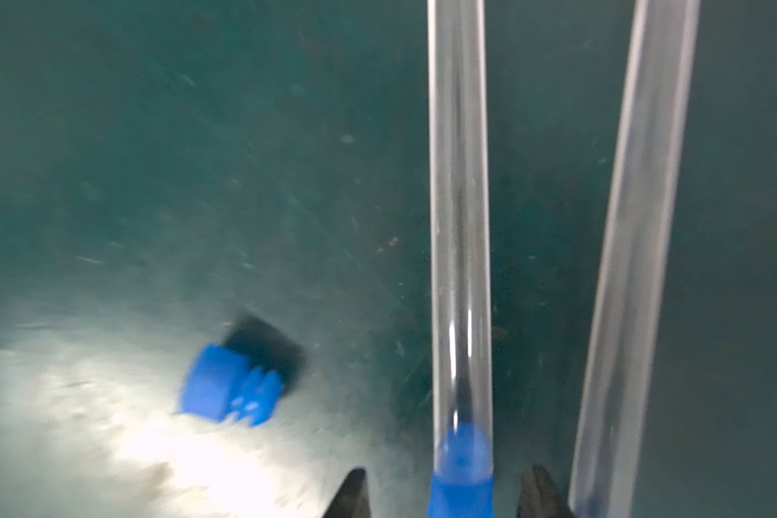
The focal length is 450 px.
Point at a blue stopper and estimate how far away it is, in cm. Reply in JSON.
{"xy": [229, 391], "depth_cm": 11.1}
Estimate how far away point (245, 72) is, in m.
0.12
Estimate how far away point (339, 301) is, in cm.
12.4
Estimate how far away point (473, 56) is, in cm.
12.4
